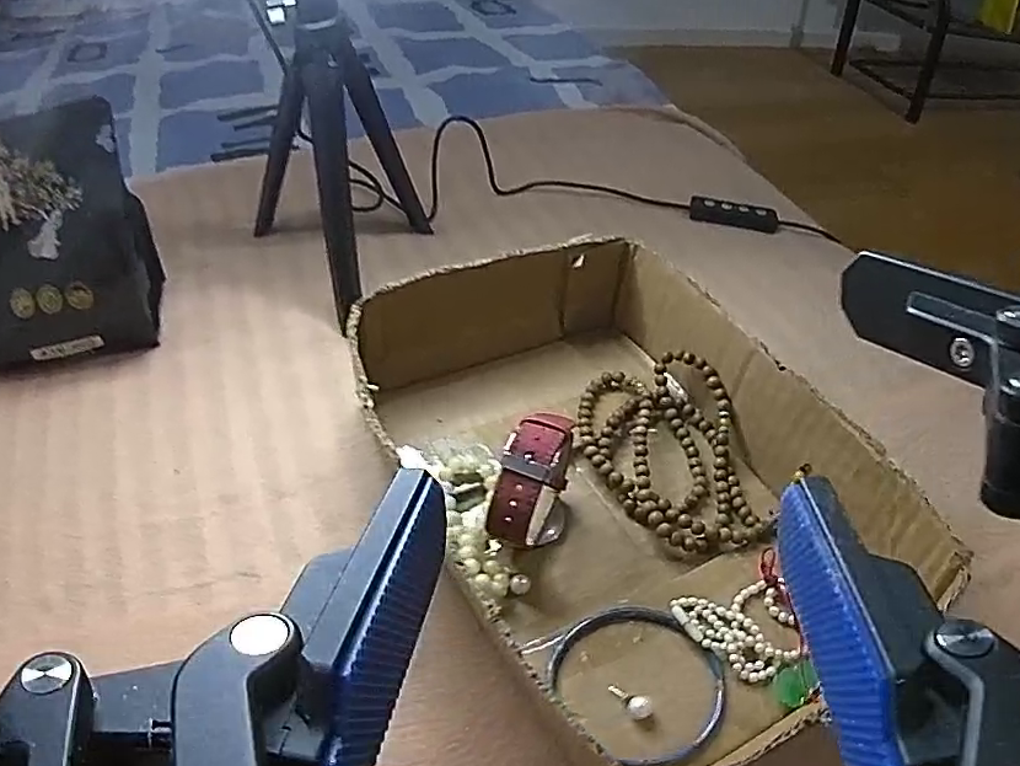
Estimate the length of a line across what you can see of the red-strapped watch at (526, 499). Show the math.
Real size ~ 5.3 cm
Edge pixels: (519, 546), (541, 414)
Size in pixels = sqrt((541 - 519)**2 + (546 - 414)**2) = 134 px
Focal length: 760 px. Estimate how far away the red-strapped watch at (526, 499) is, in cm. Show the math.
Depth = focal length * real size / size in pixels = 760 * 5.3 / 134 = 30.1 cm
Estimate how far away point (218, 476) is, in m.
0.319
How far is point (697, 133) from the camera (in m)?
0.715
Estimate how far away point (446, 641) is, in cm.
27.5
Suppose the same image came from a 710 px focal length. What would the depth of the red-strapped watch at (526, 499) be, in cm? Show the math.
Depth = focal length * real size / size in pixels = 710 * 5.3 / 134 = 28.1 cm
